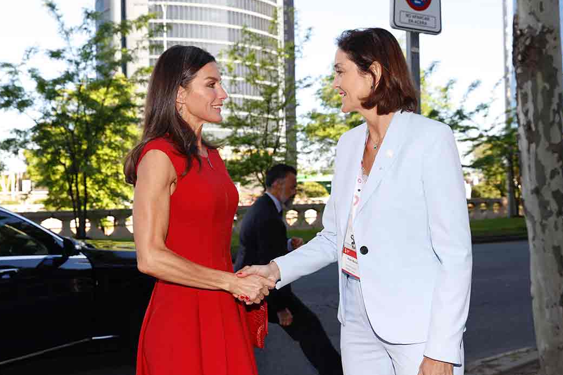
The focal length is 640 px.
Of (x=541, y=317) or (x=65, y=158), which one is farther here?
(x=65, y=158)

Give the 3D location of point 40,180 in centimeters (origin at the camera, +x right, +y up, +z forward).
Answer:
(-762, 22, 2035)

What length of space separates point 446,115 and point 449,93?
130cm

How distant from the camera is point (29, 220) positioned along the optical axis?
5.15m

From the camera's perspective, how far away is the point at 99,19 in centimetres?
1806

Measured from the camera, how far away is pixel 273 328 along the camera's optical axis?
24.5ft

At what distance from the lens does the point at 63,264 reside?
17.2 feet

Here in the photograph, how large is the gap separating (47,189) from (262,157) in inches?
315

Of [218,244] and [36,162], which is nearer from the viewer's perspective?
[218,244]

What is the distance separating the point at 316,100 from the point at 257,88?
7.04 ft

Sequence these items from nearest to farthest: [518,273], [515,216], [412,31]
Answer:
[412,31] < [518,273] < [515,216]

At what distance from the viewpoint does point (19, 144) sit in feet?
58.3

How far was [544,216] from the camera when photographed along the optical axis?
452 cm

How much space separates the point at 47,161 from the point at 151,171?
1747 centimetres

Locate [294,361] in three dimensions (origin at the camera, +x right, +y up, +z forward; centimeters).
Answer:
(13, -168, 620)

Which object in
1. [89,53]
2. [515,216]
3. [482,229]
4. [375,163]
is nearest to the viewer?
[375,163]

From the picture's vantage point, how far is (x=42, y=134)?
1799cm

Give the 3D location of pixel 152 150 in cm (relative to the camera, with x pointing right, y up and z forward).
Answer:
(-50, 14, 249)

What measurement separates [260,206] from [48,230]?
71.5 inches

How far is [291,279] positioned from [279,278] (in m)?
0.06

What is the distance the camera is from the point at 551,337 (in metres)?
4.60

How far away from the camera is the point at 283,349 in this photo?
6.59 m

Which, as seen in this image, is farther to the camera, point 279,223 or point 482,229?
point 482,229
